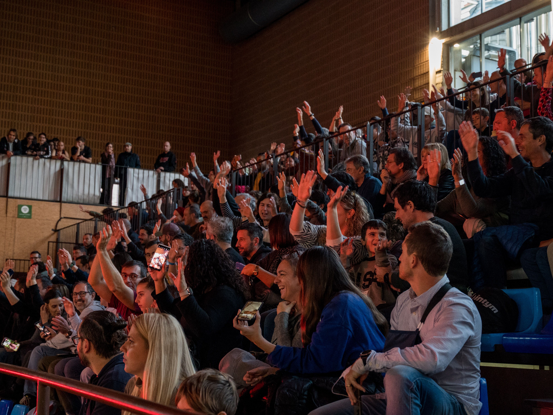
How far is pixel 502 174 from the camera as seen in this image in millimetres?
4512

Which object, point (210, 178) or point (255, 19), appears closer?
point (210, 178)

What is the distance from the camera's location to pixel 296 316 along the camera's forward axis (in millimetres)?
3345

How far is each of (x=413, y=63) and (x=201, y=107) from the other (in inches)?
318

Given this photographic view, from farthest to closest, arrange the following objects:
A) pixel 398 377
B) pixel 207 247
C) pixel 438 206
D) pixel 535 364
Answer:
pixel 438 206, pixel 207 247, pixel 535 364, pixel 398 377

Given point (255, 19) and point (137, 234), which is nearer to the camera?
point (137, 234)

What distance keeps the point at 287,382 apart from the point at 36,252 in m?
9.21

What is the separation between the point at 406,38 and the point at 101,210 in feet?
26.0

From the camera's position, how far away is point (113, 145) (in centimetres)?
1708

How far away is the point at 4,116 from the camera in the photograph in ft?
53.7

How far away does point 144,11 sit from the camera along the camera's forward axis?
18.2 meters

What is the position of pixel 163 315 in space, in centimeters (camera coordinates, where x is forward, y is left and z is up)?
(278, 50, -48)

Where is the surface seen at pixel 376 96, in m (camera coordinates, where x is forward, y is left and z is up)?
(12.93, -2.05, 2.29)

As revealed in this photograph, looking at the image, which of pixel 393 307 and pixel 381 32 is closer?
pixel 393 307

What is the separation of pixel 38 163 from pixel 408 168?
10830 millimetres

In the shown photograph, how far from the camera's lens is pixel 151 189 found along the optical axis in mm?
15065

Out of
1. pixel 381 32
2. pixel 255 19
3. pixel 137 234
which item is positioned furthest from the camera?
pixel 255 19

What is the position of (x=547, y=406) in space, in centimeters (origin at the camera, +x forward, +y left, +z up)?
(262, -113, -83)

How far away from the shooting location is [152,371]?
2627 millimetres

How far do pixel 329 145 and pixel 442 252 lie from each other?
19.5 ft

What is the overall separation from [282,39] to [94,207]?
6.41 metres

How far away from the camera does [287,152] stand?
8407 millimetres

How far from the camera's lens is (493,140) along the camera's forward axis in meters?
4.89
